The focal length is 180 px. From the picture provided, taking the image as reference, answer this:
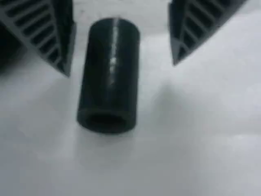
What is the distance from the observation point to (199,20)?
0.071 m

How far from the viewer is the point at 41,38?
76 mm

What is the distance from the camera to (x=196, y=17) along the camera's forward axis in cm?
7.1

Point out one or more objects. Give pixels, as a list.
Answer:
- black sleeve (109,91)
